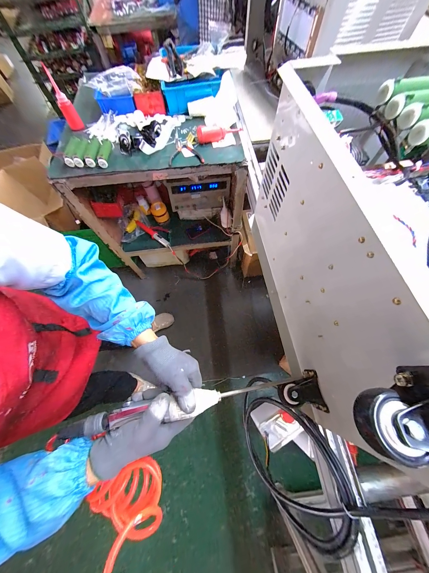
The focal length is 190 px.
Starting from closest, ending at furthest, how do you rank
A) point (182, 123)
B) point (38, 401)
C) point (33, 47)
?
point (38, 401) → point (182, 123) → point (33, 47)

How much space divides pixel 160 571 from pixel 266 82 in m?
2.18

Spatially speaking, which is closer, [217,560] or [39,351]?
[39,351]

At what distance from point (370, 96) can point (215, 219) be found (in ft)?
2.64

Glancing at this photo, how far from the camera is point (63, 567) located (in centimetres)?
85.9

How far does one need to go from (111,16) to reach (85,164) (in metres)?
1.53

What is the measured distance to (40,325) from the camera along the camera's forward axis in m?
0.43

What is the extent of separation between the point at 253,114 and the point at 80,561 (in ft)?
7.07

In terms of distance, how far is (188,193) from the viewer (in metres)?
1.00

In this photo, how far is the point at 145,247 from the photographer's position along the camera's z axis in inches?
42.94

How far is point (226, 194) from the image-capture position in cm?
101.6

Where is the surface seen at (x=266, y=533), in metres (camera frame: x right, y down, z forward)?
(0.232, 1.091, 0.835)

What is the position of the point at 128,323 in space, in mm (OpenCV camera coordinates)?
(-141, 60, 309)

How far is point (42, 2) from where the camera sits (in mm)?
1405

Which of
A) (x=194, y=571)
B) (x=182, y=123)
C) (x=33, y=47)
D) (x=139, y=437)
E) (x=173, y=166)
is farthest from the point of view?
(x=33, y=47)

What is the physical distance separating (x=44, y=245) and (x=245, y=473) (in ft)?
4.03

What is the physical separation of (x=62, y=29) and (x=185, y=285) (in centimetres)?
219.6

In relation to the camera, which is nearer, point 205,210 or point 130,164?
point 130,164

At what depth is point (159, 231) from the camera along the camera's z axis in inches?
42.94

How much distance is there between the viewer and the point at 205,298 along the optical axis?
1.26 metres

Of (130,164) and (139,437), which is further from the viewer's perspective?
(130,164)

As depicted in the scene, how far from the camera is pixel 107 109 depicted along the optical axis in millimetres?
754

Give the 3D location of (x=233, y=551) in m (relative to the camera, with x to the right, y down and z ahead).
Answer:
(0.084, 1.173, 0.837)
